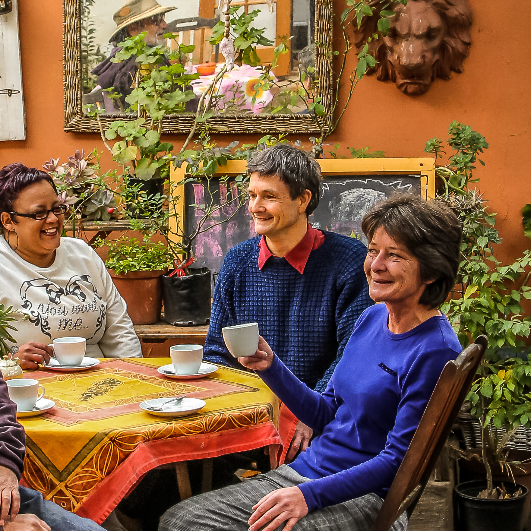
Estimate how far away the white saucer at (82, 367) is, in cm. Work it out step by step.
Edges: (42, 365), (99, 363)
True size ≈ 20.5 cm
Apparent size = √((99 − 42)² + (365 − 363)²) = 57 px
Focal length ≈ 1200 px
Distance from the camera = focal length × true size / apparent size = 1200 × 20.5 / 57 = 431.6 cm
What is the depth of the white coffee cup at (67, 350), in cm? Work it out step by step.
Edges: (52, 345), (86, 345)
True size ≈ 12.0 cm
Apparent size = 86 − 52 = 34 px
Distance from the camera = focal length × true size / apparent size = 1200 × 12.0 / 34 = 423.5 cm
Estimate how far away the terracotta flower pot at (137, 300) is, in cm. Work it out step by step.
Edges: (135, 271), (135, 325)
True size ≈ 24.1 cm
Apparent size = 325 − 271 = 54 px
Distance from the camera = focal length × true size / apparent size = 1200 × 24.1 / 54 = 535.6 cm
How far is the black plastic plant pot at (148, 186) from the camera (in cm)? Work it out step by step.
Edges: (128, 183), (163, 184)
True size ≈ 16.9 cm
Apparent size = √((163 − 128)² + (184 − 183)²) = 35 px
Distance from the camera = focal length × true size / apparent size = 1200 × 16.9 / 35 = 579.4 cm
